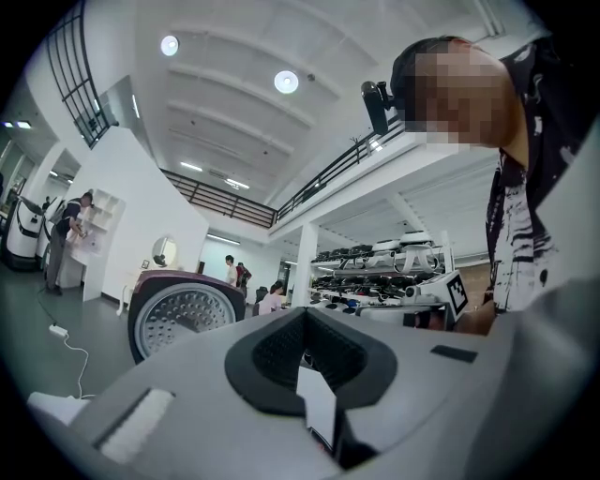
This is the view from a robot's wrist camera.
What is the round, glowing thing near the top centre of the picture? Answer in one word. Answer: Light
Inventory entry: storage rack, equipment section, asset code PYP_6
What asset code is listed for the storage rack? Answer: The code is PYP_6.
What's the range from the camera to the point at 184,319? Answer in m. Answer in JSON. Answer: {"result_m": 0.22}
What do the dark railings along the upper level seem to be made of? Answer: They seem to be made of metal.
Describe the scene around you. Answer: You are in a large, bright indoor space with white walls, a high ceiling and an upper level edged with dark railings. A person in a dark patterned shirt is close by on the right, and other people are further back. Behind them are shelves packed with equipment, and a white cable lies on the floor to the left.
